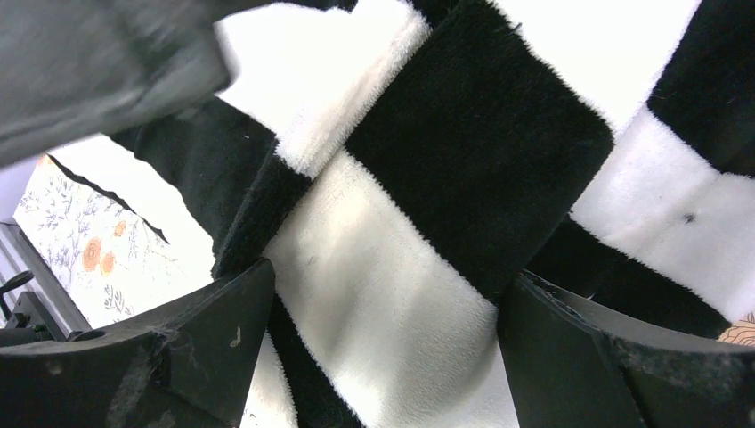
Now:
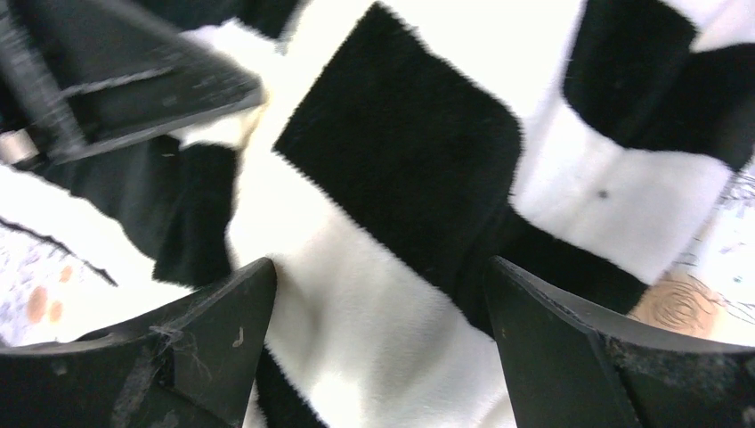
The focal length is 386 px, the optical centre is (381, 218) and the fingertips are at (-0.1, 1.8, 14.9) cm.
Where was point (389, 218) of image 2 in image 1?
[457, 231]
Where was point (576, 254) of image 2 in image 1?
[651, 279]
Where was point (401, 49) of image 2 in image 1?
[501, 48]
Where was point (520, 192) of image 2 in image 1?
[590, 207]
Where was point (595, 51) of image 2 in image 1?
[701, 64]
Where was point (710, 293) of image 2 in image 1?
out of view
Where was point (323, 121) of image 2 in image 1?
[407, 125]
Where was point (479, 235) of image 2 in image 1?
[539, 250]
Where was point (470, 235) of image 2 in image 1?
[531, 251]
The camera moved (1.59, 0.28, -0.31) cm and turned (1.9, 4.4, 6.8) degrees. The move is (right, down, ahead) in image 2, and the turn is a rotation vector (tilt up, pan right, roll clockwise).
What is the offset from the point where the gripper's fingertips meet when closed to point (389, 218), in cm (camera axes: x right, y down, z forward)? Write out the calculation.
Same point in image 1: (457, 231)
Lens distortion: small
With the camera's turn undone = (457, 231) rotated by (-1.9, -4.4, -6.8) degrees = (428, 236)
Disparity in x = 428 − 389 = 39 px
Pixels from centre = 428 − 381 = 47 px
Depth = (focal length × move right − pixels from centre × move ahead) / disparity = (386 × 1.59 − 47 × (-0.31)) / 39 = (613.74 − (-14.57)) / 39 = 628.31 / 39 = 16.1 cm
Right of the camera = (x − centre x) × depth / focal length = (389 − 381) × 16.1 / 386 = 0.3 cm
Down from the camera = (y − centre y) × depth / focal length = (218 − 218) × 16.1 / 386 = 0.0 cm
From the fingertips = (right, down, depth) − fingertips = (0.3, 0.0, 16.1) − (-0.1, 1.8, 14.9) = (0.4, -1.8, 1.2) cm
Would the fingertips close on that exact spot? no
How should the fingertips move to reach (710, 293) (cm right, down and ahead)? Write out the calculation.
Same point in image 1: out of view, so can't triangulate
Depth by eye ≈ 16.1 cm
Right of the camera ≈ 14.0 cm
Down from the camera ≈ 3.2 cm
From the fingertips = (right, down, depth) − fingertips = (14.0, 3.2, 16.1) − (-0.1, 1.8, 14.9) = (14.1, 1.4, 1.2) cm
Would the fingertips close on that exact spot? no
